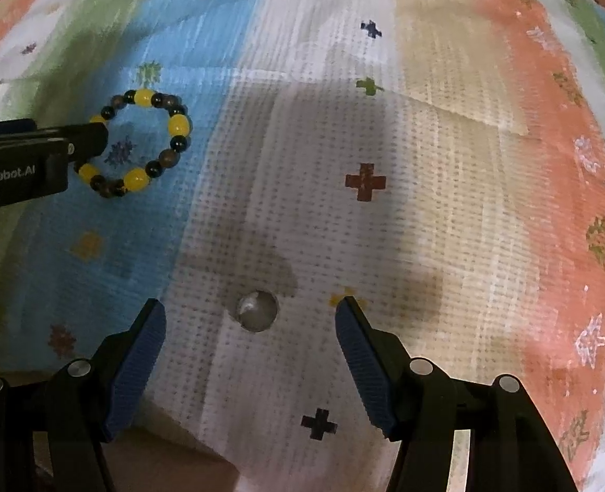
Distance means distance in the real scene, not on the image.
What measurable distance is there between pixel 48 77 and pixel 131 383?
10.24 inches

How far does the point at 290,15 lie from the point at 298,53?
3.9 centimetres

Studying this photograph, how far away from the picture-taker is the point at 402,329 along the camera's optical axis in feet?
0.460

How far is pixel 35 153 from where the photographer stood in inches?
3.00

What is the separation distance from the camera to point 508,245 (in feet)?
0.495

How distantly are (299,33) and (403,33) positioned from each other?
0.073 meters

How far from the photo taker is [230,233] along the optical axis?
0.149 m

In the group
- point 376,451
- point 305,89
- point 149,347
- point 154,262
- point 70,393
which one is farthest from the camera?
point 305,89

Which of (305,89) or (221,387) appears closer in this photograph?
(221,387)

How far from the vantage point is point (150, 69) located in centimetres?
17.2

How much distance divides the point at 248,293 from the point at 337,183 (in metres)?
0.067

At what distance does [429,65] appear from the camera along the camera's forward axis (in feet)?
0.570

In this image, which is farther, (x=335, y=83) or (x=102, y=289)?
(x=335, y=83)

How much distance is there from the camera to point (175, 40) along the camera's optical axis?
0.578ft

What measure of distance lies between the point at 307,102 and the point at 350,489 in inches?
7.94

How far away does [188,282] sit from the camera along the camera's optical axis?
0.474ft

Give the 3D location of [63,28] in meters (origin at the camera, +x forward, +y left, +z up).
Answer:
(0.190, 0.222, 0.209)

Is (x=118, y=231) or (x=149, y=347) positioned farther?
(x=118, y=231)

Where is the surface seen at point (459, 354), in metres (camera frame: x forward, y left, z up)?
(0.139, -0.078, -0.054)

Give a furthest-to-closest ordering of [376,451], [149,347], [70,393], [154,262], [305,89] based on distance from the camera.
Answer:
[305,89] → [154,262] → [376,451] → [149,347] → [70,393]

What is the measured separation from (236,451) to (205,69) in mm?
214

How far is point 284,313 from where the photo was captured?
0.464ft

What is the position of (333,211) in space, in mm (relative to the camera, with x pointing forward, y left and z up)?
(152, -15, 16)
